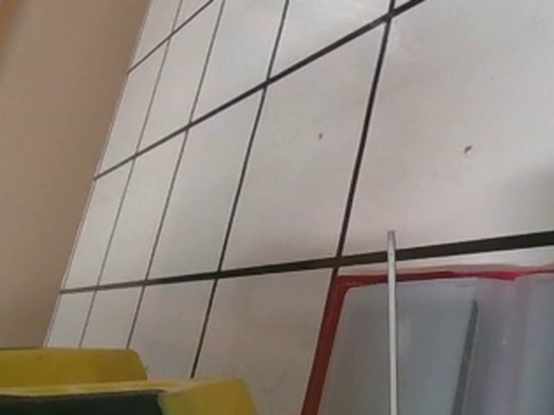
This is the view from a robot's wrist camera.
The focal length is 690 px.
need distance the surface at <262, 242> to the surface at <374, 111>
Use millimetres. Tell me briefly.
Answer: Best guess: 80 mm.
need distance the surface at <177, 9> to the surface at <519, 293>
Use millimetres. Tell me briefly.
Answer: Best guess: 463 mm.
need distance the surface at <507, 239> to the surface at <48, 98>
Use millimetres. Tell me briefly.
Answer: Best guess: 579 mm.
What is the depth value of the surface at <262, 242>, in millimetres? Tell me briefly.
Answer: The depth is 302 mm.
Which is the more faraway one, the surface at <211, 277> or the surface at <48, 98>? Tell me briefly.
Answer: The surface at <48, 98> sits farther back.
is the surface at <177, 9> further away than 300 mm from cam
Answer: Yes.
